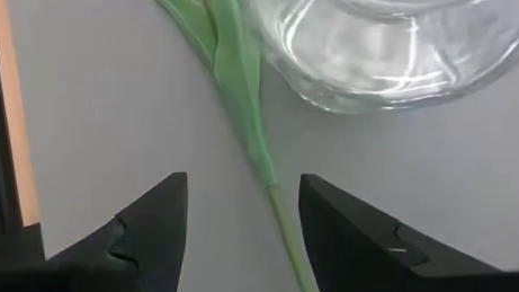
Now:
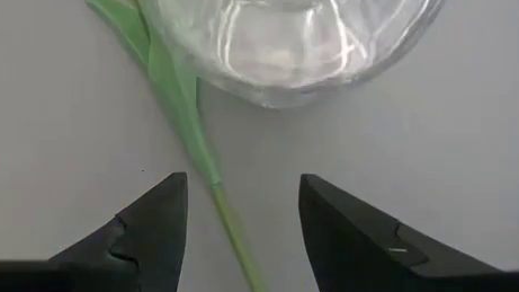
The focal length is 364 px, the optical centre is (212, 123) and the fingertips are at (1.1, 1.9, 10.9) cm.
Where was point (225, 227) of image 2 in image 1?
[280, 229]
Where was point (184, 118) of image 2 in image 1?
[246, 117]
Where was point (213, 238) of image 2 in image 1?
[266, 239]
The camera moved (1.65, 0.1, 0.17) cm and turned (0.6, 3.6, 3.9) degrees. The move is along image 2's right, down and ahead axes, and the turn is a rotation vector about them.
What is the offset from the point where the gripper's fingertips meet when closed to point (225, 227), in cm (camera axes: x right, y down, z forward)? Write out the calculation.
Same point in image 1: (280, 229)
Lens distortion: small
With the camera's turn undone = (280, 229) rotated by (-0.6, -3.6, -3.9) degrees = (264, 228)
Parallax in x = 264 - 225 = 39 px
Pixels from centre = 264 - 212 = 52 px
Depth = (focal length * move right - pixels from centre * move ahead) / parallax = (364 * 1.65 - 52 * 0.17) / 39 = (600.6 - 8.84) / 39 = 591.76 / 39 = 15.2 cm
Right of the camera = (x - centre x) * depth / focal length = (225 - 212) * 15.2 / 364 = 0.5 cm
Down from the camera = (y - centre y) * depth / focal length = (227 - 123) * 15.2 / 364 = 4.3 cm
Offset = (right, down, depth) - fingertips = (0.5, 4.3, 15.2) - (1.1, 1.9, 10.9) = (-0.6, 2.4, 4.3) cm
Would closing now pinch that exact spot? no
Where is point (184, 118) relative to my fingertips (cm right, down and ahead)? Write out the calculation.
Same point in image 1: (246, 117)
Lens distortion: small
With the camera's turn undone = (246, 117) rotated by (-0.6, -3.6, -3.9) degrees = (223, 119)
Parallax in x = 223 - 184 = 39 px
Pixels from centre = 223 - 212 = 11 px
Depth = (focal length * move right - pixels from centre * move ahead) / parallax = (364 * 1.65 - 11 * 0.17) / 39 = (600.6 - 1.87) / 39 = 598.73 / 39 = 15.4 cm
Right of the camera = (x - centre x) * depth / focal length = (184 - 212) * 15.4 / 364 = -1.2 cm
Down from the camera = (y - centre y) * depth / focal length = (118 - 123) * 15.4 / 364 = -0.2 cm
Offset = (right, down, depth) - fingertips = (-1.2, -0.2, 15.4) - (1.1, 1.9, 10.9) = (-2.3, -2.1, 4.5) cm
Would closing now pinch that exact spot? no
